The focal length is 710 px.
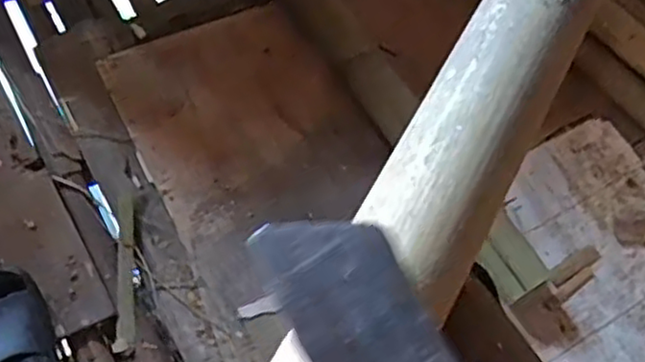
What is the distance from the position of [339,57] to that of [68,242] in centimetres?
50.5

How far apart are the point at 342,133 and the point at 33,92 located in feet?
1.66

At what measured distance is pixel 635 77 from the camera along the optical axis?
3.856 ft

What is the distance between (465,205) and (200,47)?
86.2 centimetres

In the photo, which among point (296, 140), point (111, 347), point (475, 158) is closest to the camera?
point (475, 158)

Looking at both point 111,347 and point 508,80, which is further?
point 111,347

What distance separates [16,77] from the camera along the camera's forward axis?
1.16 meters

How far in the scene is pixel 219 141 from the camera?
3.644 ft

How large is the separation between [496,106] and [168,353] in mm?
688

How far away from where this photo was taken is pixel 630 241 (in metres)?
1.09

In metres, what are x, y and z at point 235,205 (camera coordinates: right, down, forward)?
(-0.130, 0.037, 1.058)

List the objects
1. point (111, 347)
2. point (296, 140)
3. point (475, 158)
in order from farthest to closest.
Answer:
point (296, 140), point (111, 347), point (475, 158)

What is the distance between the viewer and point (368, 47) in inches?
44.47

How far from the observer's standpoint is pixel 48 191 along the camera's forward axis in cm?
104.4

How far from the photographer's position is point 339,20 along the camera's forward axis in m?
1.15

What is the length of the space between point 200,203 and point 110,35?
1.151 ft

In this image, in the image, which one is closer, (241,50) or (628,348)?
(628,348)

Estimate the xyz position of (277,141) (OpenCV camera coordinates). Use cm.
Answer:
(-6.9, -6.1, 109.7)

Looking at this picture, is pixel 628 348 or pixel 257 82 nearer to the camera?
pixel 628 348

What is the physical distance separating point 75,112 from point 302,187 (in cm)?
38.9

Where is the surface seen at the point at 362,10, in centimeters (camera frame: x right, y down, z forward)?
(7.1, -30.4, 126.3)

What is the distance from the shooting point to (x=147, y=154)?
107.6 centimetres

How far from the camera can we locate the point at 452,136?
0.41 meters
